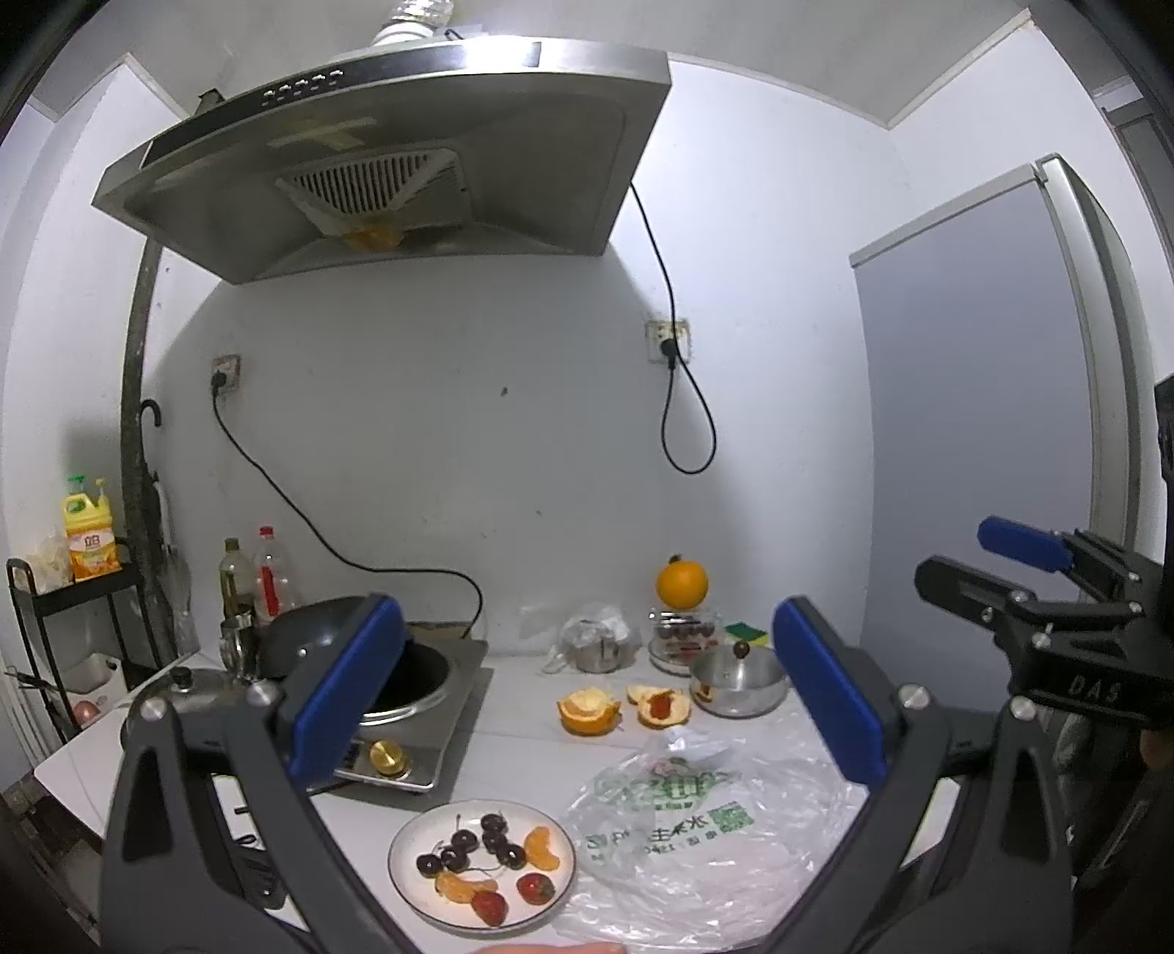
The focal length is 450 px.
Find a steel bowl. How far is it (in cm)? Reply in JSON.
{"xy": [738, 679], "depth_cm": 62.1}
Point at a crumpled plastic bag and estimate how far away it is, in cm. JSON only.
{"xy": [705, 837], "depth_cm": 35.6}
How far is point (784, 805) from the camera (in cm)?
37.9
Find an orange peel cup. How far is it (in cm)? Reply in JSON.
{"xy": [588, 710], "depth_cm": 59.4}
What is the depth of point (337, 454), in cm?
83.0
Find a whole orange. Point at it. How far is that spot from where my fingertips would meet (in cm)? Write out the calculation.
Where the fingertips would meet: at (583, 590), depth ~ 13.1 cm
Whole orange: at (681, 584), depth ~ 75.8 cm
Forward = object depth - fingertip depth = 75.8 - 13.1 = 62.7 cm
Right of the fingertips ~ 17.0 cm
Down from the fingertips ~ 15.9 cm
Straight-line distance = sqrt(forward**2 + right**2 + down**2) = sqrt(62.7**2 + 17.0**2 + 15.9**2) = 66.9 cm
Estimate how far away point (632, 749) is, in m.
0.55
